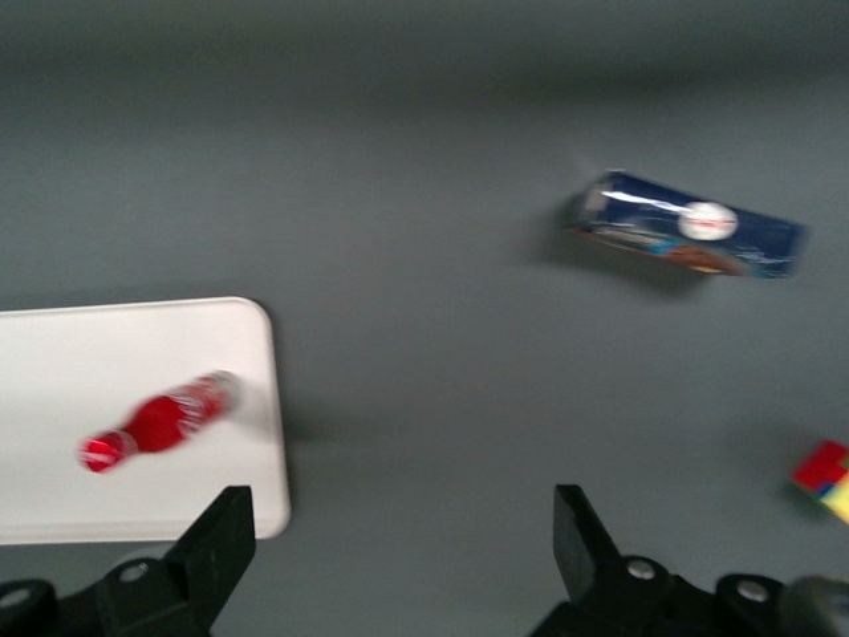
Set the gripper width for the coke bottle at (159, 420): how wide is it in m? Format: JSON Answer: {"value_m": 0.047}
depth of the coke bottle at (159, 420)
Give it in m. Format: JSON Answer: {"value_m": 0.424}
